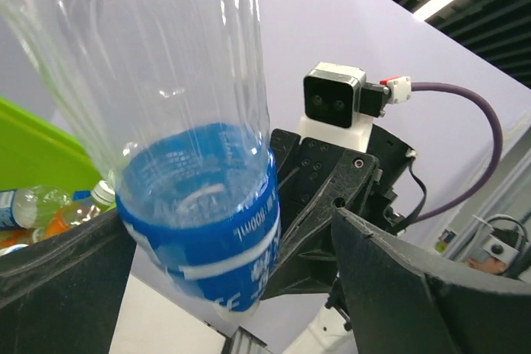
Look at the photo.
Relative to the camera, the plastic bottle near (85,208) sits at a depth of 43 centimeters.
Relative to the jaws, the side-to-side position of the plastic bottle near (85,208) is 21 centimeters to the left.
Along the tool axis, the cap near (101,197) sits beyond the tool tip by 17 centimeters.
